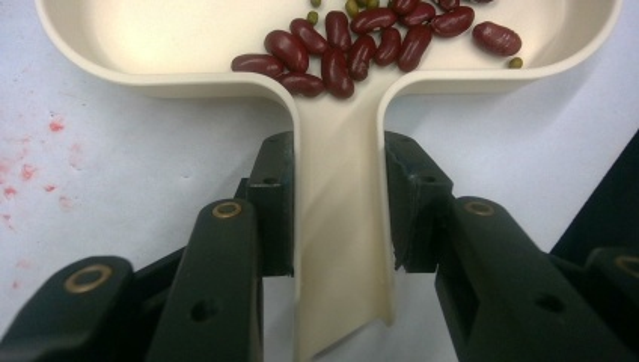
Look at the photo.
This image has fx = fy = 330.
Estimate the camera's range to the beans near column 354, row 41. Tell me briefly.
Roughly 0.107 m from the viewpoint.
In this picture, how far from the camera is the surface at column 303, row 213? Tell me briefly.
0.100 m from the camera.
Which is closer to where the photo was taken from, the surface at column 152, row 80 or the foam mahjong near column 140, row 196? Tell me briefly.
I can't see the foam mahjong here.
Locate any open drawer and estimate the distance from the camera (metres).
The camera can't see the open drawer from here.
